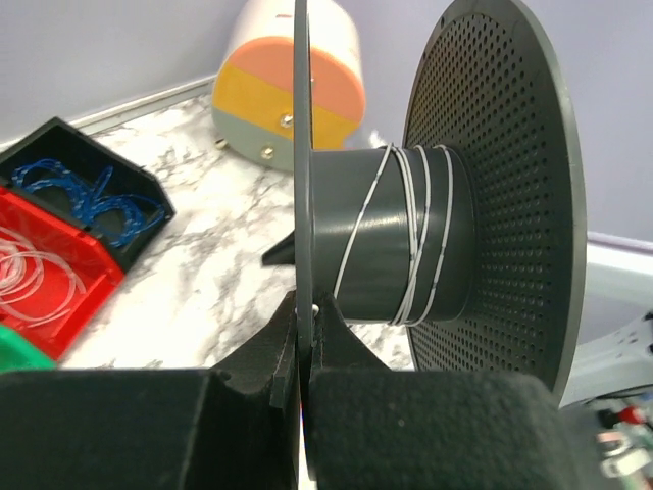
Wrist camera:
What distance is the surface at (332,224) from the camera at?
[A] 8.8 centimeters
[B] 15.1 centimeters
B
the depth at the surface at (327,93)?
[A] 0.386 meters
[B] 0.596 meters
B
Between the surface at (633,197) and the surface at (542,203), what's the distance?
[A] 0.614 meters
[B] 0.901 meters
A
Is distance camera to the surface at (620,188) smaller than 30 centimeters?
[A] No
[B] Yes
A
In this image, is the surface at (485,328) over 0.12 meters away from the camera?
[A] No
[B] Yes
B
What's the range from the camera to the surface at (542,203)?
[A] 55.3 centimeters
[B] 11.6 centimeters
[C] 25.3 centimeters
B
